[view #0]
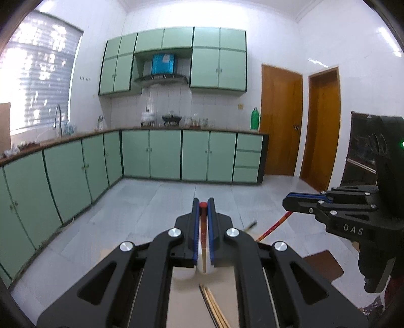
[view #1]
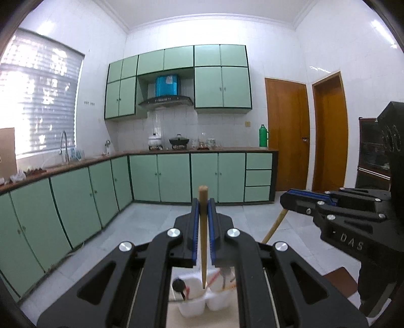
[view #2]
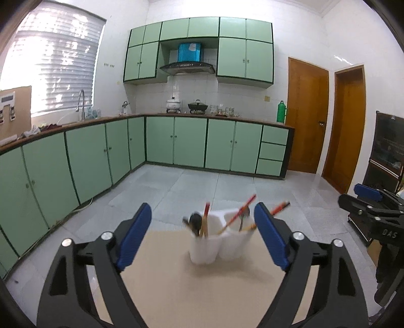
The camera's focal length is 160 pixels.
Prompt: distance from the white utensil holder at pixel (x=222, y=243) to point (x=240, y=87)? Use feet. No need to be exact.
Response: 8 feet

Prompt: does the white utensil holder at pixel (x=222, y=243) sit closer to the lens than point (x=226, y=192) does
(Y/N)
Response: Y

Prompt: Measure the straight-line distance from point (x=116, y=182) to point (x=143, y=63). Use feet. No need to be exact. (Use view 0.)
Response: 7 feet

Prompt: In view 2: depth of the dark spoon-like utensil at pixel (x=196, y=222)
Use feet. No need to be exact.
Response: 1 foot

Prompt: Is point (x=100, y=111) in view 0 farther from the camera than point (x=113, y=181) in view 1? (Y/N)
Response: Y

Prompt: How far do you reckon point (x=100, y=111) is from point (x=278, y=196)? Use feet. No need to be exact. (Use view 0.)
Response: 10 feet

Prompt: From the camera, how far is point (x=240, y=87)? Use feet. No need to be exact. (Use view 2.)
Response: 7 feet

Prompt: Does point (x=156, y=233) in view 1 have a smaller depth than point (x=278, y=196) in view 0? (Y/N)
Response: Y

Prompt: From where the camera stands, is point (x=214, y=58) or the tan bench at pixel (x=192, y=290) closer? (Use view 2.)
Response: the tan bench at pixel (x=192, y=290)

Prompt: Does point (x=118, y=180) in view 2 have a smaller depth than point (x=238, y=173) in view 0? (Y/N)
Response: Y

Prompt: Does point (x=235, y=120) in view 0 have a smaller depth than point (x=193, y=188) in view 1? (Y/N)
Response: N

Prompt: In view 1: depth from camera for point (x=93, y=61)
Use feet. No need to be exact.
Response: 5 feet

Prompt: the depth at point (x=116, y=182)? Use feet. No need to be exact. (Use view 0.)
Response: 7 feet

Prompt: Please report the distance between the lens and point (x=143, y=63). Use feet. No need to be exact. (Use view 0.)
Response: 7 feet

